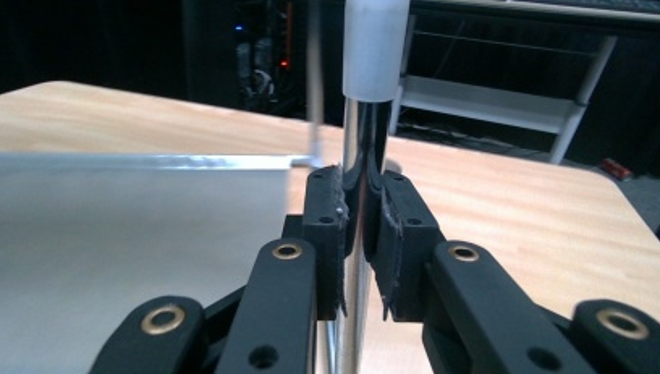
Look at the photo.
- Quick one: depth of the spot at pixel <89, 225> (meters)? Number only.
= 0.277
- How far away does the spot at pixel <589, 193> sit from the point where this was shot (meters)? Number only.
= 0.361
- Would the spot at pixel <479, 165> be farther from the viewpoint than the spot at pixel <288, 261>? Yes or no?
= yes
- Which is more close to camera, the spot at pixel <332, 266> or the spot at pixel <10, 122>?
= spot at pixel <332, 266>
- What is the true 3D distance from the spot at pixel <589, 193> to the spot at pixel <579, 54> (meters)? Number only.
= 1.416
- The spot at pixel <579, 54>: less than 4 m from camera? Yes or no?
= yes
